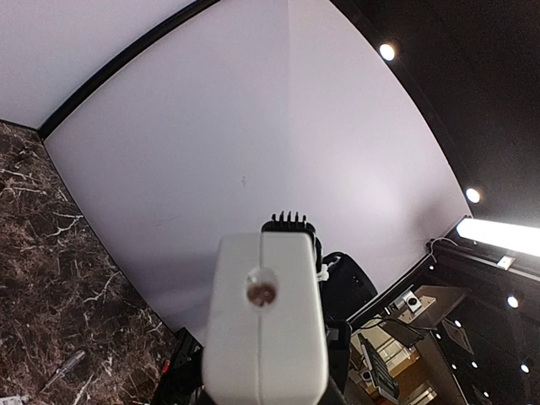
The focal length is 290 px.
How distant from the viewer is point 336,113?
74.6 cm

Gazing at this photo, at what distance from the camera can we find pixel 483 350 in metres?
3.541

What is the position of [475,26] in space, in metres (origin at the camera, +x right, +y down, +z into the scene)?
(1.441, -1.198, 1.332)

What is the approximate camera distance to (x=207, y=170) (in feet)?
2.434

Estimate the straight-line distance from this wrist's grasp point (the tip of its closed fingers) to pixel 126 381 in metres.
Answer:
0.485

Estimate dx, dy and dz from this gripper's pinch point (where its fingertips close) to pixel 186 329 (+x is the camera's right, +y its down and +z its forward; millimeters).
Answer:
(-222, 305, 662)

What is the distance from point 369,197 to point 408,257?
0.225 metres

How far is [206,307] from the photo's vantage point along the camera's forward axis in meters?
0.756

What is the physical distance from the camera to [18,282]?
0.334 meters

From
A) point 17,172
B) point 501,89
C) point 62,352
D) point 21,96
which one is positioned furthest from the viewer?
point 501,89

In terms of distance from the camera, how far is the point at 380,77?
2.432 feet

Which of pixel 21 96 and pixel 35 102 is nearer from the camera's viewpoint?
pixel 21 96

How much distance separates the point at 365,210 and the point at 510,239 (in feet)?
1.301

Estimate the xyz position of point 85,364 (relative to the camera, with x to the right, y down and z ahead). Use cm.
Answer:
(-28.9, 26.1, 36.0)

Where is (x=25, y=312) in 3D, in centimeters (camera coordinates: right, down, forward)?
(-36.0, 16.6, 31.5)

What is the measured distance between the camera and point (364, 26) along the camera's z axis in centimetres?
211.7

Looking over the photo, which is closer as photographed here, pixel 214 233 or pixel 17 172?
pixel 17 172

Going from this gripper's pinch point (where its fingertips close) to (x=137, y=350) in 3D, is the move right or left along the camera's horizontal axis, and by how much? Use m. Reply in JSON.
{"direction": "left", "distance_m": 0.262}

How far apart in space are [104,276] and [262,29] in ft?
2.527

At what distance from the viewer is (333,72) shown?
73.9 cm

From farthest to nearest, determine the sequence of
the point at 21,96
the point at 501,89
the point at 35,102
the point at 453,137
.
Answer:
the point at 453,137, the point at 501,89, the point at 35,102, the point at 21,96

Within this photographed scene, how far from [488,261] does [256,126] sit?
0.670 meters

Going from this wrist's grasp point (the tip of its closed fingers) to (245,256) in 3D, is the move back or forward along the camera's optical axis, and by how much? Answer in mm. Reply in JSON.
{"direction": "back", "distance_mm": 30}

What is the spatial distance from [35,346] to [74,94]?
0.694m

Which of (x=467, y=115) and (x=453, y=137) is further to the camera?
(x=453, y=137)

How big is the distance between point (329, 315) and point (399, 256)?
2.015 feet

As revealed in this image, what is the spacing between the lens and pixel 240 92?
2.415ft
